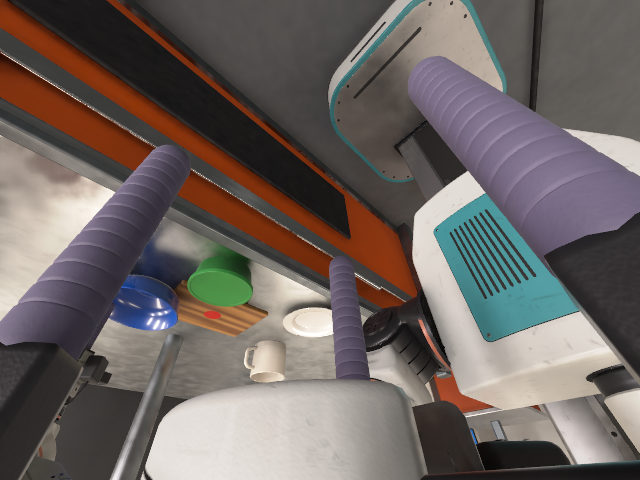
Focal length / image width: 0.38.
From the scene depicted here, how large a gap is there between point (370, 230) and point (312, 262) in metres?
0.590

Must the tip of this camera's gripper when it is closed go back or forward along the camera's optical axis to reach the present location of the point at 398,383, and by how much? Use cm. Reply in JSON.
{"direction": "forward", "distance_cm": 19.8}

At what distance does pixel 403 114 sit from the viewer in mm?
895

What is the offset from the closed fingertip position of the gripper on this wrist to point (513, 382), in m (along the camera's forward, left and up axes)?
(0.148, -0.217, -0.188)

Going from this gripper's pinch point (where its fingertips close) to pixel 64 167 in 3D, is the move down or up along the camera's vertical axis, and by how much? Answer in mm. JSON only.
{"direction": "up", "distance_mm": 79}

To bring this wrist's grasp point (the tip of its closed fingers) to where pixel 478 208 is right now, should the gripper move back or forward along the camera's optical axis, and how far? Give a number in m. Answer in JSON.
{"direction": "forward", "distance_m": 0.244}

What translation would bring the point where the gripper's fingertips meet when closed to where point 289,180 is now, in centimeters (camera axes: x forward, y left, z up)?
(80.7, 10.7, 18.6)

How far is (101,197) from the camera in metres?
0.435

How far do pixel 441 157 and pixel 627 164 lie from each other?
0.506m

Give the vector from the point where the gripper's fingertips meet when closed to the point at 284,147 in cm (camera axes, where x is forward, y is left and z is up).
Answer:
(92.8, 14.2, 34.9)

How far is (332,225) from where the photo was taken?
3.288 ft

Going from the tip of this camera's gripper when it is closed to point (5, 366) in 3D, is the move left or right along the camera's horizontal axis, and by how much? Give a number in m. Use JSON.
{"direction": "left", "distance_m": 0.057}

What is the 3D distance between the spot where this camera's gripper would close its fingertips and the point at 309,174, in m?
0.993

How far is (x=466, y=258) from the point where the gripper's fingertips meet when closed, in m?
0.313

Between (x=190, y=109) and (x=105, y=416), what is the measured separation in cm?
472.2

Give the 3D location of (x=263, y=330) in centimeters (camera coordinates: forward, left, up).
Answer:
(80.6, 17.6, -28.2)

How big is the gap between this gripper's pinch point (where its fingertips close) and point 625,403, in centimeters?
35.8

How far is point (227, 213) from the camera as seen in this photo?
659 mm

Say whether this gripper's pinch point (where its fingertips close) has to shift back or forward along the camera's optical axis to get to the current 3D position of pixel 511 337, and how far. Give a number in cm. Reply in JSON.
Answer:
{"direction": "forward", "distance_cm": 14.7}

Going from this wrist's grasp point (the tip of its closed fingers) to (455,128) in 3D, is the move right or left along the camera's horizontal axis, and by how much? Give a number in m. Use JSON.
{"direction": "right", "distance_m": 0.039}
